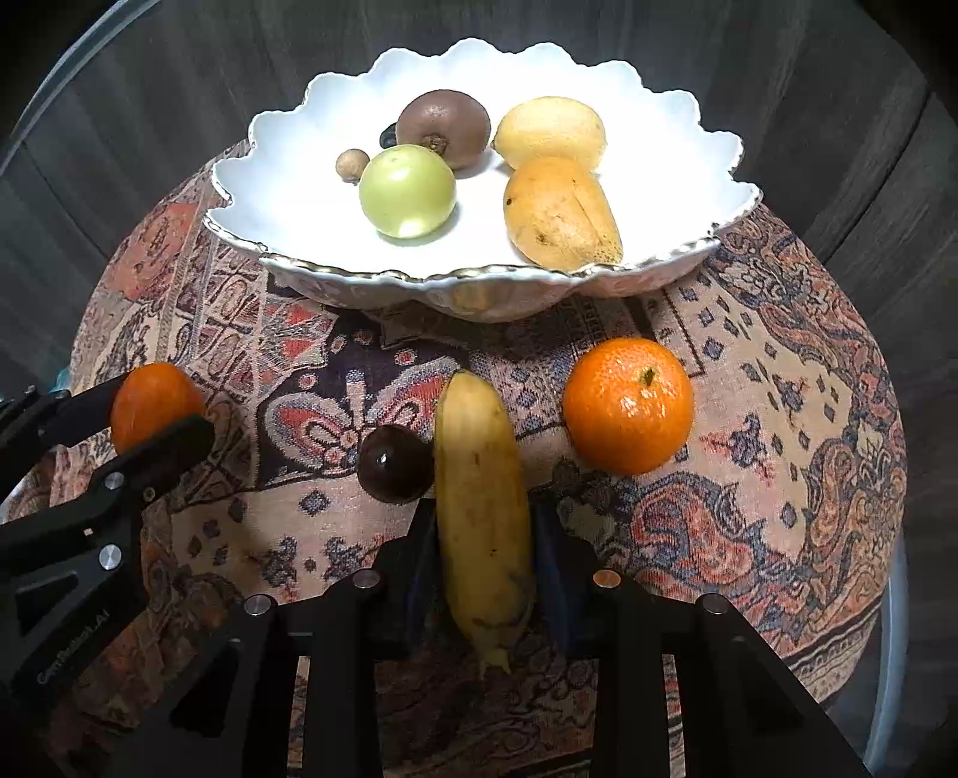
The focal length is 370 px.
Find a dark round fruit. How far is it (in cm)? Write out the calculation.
Pixel: (394, 471)
Edges: (395, 425), (395, 503)
Span in pixels = 503 - 425 = 78 px
Real span ~ 2.7 cm
Depth = focal length * real span / span in pixels = 370 * 2.7 / 78 = 12.8 cm
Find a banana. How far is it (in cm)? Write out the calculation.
Pixel: (484, 519)
Edges: (437, 527), (530, 518)
Span in pixels = sqrt((530 - 437)**2 + (527 - 518)**2) = 93 px
Real span ~ 2.8 cm
Depth = focal length * real span / span in pixels = 370 * 2.8 / 93 = 11.1 cm
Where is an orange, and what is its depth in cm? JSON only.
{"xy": [627, 398], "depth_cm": 10.8}
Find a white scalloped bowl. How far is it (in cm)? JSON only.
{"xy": [663, 174], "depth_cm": 16.2}
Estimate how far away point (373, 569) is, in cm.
8.1
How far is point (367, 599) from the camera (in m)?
0.071
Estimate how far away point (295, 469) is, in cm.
13.7
